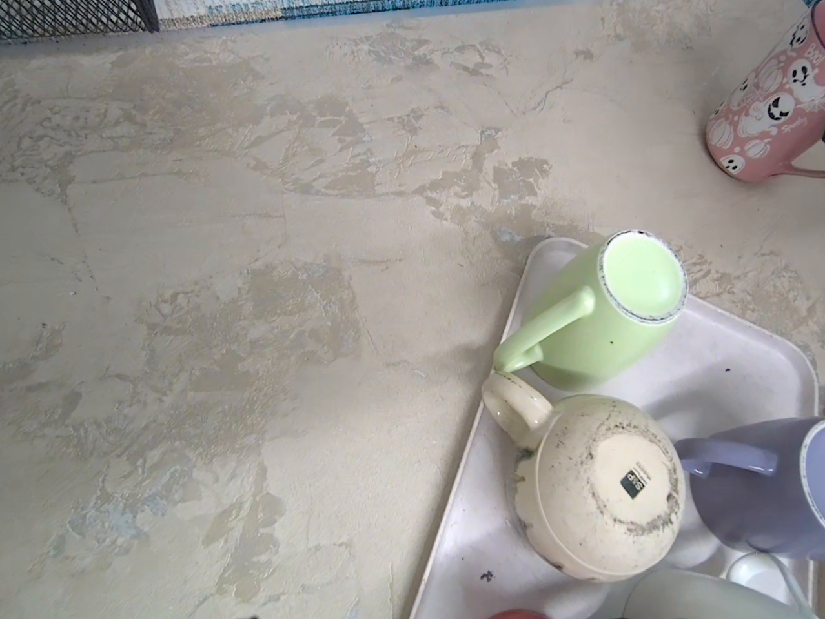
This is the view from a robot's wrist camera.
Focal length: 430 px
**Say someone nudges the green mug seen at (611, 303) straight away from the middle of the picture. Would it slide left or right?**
right

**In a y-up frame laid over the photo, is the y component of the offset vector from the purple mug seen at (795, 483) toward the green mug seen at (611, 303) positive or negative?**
positive

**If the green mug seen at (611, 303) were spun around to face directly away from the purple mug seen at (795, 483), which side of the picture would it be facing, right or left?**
left

